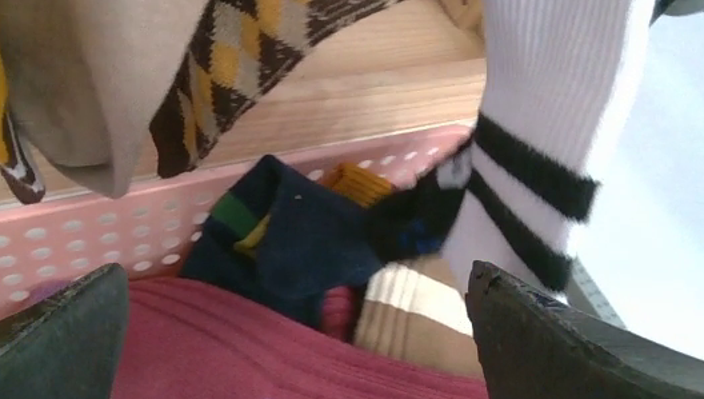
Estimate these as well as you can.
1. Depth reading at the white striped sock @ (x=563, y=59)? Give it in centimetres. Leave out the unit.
13.1
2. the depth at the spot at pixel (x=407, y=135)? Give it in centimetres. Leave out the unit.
30.7
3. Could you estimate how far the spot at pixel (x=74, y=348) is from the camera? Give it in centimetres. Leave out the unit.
10.7
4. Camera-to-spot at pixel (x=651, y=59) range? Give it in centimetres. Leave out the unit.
59.5
